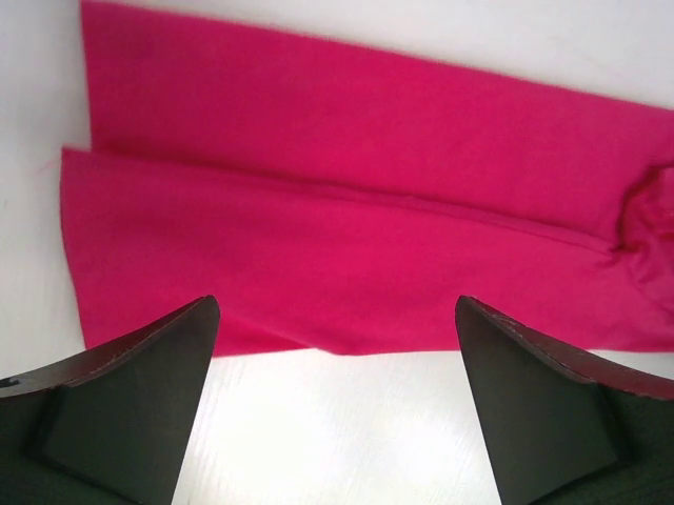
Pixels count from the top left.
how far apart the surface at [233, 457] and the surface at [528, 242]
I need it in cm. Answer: 28.1 centimeters
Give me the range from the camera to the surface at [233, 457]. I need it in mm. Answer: 315 millimeters
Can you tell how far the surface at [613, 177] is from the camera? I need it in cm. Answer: 31.3 centimeters
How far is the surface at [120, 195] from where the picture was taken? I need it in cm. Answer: 22.0 centimeters
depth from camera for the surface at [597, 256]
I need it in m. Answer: 0.334 meters
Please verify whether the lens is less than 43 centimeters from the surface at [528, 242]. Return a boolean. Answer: true
